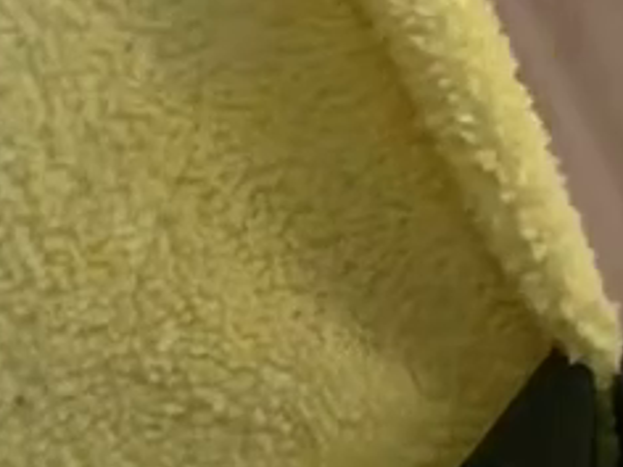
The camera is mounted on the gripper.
The range from the camera to point [465, 273] is 11 cm.
The distance between the lens and point [500, 378] is 11 cm.
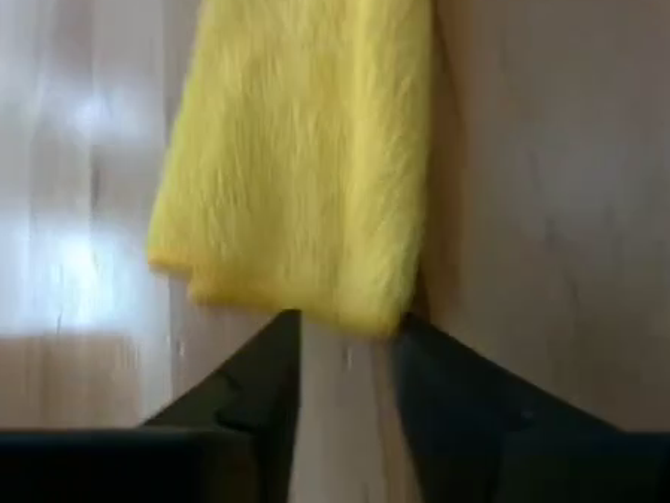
The range from the camera to point [48, 133] is 23 cm.
The distance between the lens and point [451, 47] is 14 cm.
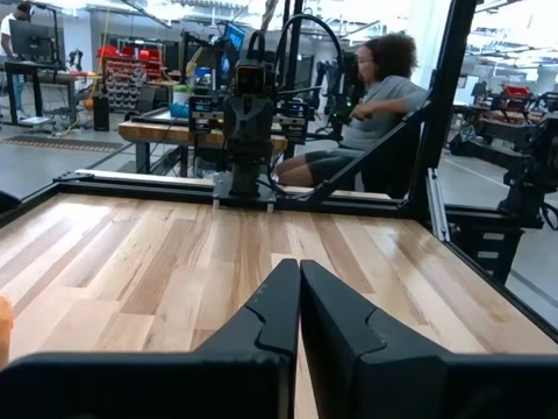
The range from the camera to point [492, 27] is 448 cm.
The distance between the lens and point [395, 20] is 443 cm.
